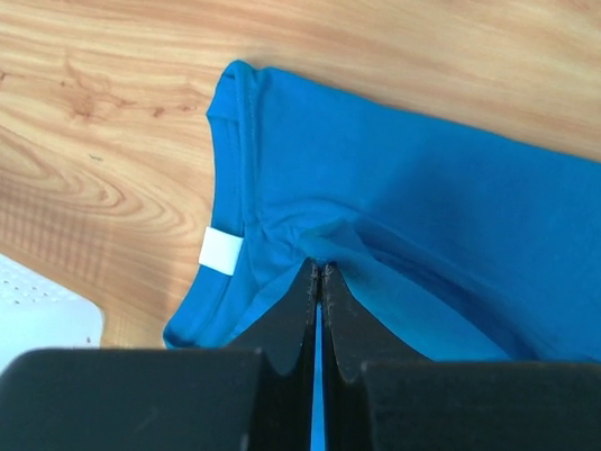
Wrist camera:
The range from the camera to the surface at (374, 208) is 23 cm.
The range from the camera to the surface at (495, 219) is 21 cm.
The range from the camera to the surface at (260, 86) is 24 cm.
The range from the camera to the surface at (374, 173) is 23 cm.
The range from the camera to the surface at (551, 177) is 19 cm.
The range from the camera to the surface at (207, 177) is 28 cm.
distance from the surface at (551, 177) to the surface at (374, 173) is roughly 8 cm
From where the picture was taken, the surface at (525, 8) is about 19 cm away.
